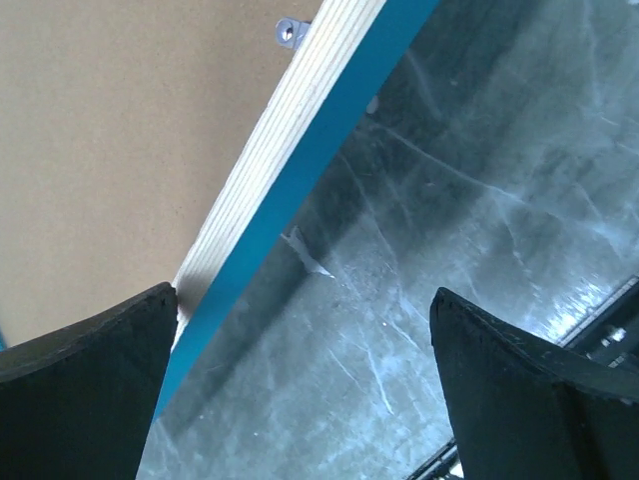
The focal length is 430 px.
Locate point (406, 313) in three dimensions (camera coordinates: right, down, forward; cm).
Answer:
(4.4, 3.7, 21.9)

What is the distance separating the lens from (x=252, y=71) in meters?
0.139

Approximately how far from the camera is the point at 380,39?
0.337ft

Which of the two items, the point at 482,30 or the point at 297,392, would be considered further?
the point at 297,392

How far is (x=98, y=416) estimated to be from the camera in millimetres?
95

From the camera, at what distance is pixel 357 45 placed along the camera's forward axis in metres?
0.101

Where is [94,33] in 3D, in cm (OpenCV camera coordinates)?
(-9.8, -9.0, 18.6)

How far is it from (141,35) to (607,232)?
20.3 cm

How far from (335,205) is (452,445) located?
138 millimetres

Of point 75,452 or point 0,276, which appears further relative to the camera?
point 0,276

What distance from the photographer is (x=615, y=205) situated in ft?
0.564

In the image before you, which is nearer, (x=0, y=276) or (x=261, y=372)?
(x=261, y=372)

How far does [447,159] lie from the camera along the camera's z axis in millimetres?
196

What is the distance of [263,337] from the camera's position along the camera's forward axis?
261 mm

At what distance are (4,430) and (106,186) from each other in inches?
6.02

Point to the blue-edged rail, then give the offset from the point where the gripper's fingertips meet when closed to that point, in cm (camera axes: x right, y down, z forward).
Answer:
(299, 110), offset (0.0, -5.2, -3.7)

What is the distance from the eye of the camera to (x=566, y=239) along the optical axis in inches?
7.15

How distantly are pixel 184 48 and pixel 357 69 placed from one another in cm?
8.1
